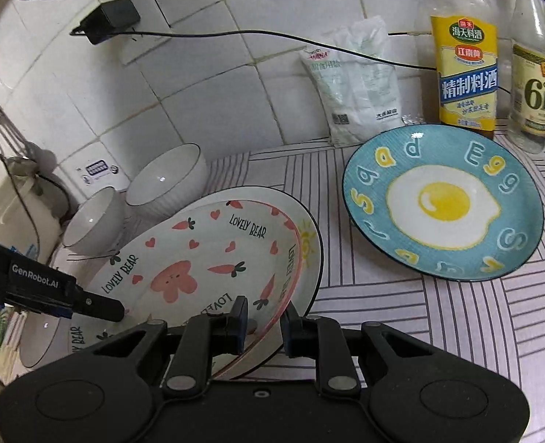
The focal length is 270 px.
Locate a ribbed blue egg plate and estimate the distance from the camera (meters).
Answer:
[444,205], 0.215 meters

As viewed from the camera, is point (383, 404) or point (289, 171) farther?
point (289, 171)

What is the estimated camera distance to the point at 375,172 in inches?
10.14

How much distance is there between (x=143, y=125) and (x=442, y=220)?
1.344 ft

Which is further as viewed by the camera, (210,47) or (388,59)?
(210,47)

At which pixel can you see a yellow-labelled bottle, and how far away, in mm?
[467,70], 190 mm

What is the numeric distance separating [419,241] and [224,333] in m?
0.180

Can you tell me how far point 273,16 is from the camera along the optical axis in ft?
0.817

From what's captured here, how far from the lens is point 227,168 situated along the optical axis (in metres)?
0.377

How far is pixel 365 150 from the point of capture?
0.858ft

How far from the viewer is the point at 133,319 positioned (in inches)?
7.32

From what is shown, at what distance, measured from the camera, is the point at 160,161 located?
0.360 meters

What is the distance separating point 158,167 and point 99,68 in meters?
0.186

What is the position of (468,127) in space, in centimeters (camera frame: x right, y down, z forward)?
(21.7, -10.7, 23.3)

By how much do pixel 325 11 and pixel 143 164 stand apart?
1.207ft

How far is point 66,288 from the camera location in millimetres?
134

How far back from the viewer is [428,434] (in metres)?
0.033

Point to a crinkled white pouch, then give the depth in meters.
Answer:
(357, 85), 0.257 meters

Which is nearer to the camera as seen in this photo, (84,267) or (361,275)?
(361,275)

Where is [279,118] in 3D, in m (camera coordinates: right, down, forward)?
(0.010, -0.139, 0.354)
